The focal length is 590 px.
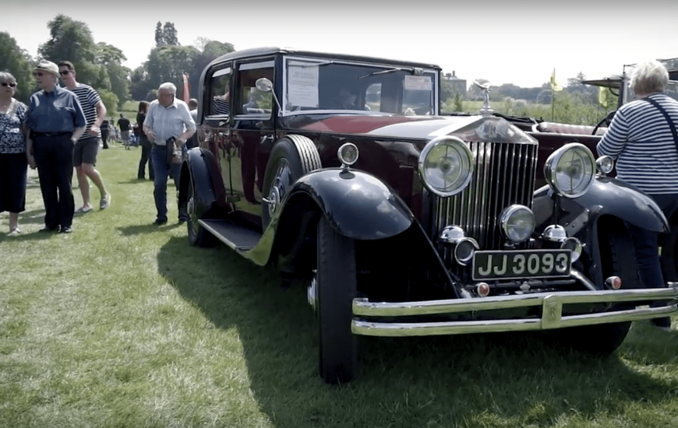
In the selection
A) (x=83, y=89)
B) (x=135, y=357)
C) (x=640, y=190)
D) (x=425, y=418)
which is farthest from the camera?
(x=83, y=89)

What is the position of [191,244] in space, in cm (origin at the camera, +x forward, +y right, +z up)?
(579, -146, -30)

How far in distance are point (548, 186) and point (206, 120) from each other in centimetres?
347

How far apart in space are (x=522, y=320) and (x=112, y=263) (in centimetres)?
371

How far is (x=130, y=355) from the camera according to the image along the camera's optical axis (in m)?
3.08

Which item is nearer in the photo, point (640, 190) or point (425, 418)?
point (425, 418)

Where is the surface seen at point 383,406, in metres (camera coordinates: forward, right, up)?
(2.55, 0.20, -0.84)

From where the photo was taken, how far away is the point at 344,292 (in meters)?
2.65

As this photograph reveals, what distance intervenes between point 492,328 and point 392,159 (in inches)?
44.7

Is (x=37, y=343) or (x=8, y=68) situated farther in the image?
(x=8, y=68)

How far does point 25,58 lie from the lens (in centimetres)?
3338

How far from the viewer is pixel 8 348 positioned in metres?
3.16

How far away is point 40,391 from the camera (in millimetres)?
2656

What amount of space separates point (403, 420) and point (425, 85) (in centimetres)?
296

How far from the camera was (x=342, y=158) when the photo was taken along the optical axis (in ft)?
9.65

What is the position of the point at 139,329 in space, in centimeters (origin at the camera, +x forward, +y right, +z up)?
(347, -118, -69)

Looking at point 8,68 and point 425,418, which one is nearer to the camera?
point 425,418

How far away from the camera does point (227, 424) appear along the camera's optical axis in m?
2.42

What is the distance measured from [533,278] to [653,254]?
1.18 metres

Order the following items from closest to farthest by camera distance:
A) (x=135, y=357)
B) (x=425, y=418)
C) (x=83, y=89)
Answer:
(x=425, y=418)
(x=135, y=357)
(x=83, y=89)

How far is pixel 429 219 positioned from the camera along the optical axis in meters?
2.94

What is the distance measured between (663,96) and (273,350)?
9.41 feet

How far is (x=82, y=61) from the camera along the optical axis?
48.3 m
